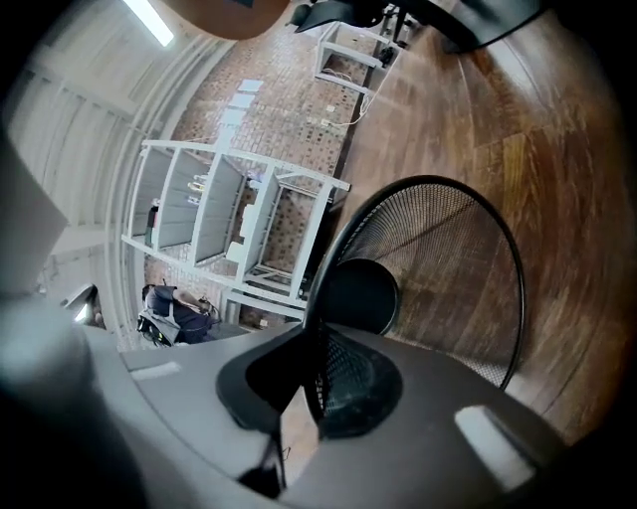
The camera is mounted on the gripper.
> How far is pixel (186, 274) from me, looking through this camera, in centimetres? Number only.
129.9
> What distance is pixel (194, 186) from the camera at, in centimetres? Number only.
81.3
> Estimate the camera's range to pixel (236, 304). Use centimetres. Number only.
107.8
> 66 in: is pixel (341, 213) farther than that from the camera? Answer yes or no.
No
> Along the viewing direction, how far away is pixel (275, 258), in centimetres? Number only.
143.3
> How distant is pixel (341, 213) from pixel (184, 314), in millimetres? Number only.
1245
